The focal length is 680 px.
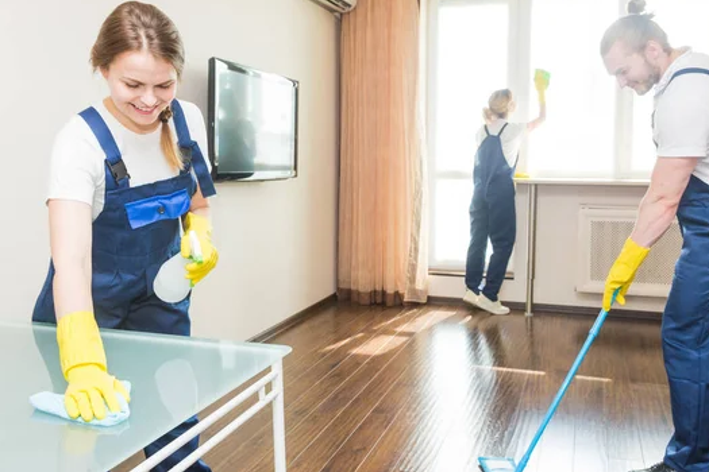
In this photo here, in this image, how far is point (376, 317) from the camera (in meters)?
4.31

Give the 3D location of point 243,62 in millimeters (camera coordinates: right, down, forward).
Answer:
(-552, -865, 3356)

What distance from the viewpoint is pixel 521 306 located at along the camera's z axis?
15.1ft

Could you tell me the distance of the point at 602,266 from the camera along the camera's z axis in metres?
4.36

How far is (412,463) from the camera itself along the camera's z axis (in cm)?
224

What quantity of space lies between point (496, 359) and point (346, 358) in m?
0.75

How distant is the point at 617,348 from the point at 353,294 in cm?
181

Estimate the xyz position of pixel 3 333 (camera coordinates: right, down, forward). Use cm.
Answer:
(-74, 21, 141)

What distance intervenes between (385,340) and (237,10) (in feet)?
6.22

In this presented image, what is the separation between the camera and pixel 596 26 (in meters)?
4.45

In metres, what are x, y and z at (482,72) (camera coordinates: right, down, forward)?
(0.87, -1.12, 4.64)

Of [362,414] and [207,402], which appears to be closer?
[207,402]

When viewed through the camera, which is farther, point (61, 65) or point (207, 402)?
point (61, 65)

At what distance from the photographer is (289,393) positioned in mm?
2866

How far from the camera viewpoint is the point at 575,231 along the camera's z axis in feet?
14.6

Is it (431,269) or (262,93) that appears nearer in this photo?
(262,93)

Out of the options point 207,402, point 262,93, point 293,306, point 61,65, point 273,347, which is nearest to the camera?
point 207,402

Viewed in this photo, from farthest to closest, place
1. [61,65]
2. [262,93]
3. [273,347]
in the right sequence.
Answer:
[262,93] → [61,65] → [273,347]

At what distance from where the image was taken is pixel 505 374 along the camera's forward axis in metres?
3.17

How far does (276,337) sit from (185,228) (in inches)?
90.1

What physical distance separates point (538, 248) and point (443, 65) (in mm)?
1421

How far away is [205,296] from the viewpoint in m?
3.11

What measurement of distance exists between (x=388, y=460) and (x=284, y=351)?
3.73ft
